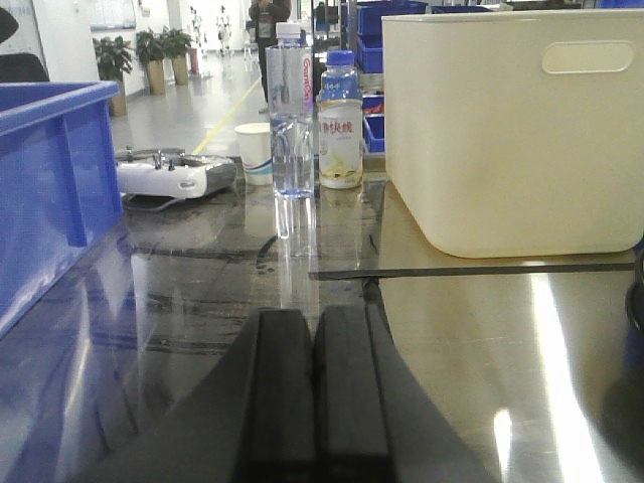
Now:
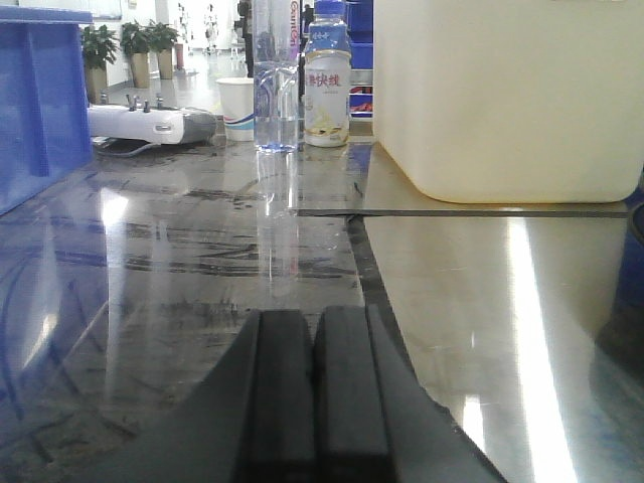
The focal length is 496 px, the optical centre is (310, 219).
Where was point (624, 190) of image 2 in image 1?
[630, 241]
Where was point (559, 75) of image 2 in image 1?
[563, 142]
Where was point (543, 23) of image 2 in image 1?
[546, 96]
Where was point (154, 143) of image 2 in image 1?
[179, 198]
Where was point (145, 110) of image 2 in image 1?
[170, 168]
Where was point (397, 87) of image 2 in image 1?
[408, 140]
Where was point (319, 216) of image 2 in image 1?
[337, 280]
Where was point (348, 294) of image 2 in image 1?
hidden
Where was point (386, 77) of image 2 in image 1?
[398, 125]
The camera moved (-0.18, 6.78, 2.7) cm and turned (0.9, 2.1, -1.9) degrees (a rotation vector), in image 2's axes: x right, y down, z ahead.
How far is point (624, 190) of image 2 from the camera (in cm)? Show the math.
Same point in image 1: (630, 241)
Lens distortion: small
With the camera's turn undone = (630, 241) rotated by (-0.9, -2.1, 1.9) degrees = (604, 258)
Shift in y = 258 - 190 = 68 px
Pixels from centre = 258 - 219 = 39 px
Depth = (focal length * move down - pixels from centre * move ahead) / shift = (496 * 6.78 - 39 * 2.7) / 68 = (3362.88 - 105.3) / 68 = 3257.58 / 68 = 47.9 cm
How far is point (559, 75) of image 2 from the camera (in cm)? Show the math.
Same point in image 1: (563, 142)
Lens distortion: small
With the camera's turn undone = (563, 142) rotated by (-0.9, -2.1, 1.9) degrees = (542, 159)
Shift in y = 159 - 75 = 84 px
Pixels from centre = 159 - 219 = -60 px
Depth = (focal length * move down - pixels from centre * move ahead) / shift = (496 * 6.78 - (-60) * 2.7) / 84 = (3362.88 - (-162)) / 84 = 3524.88 / 84 = 42.0 cm
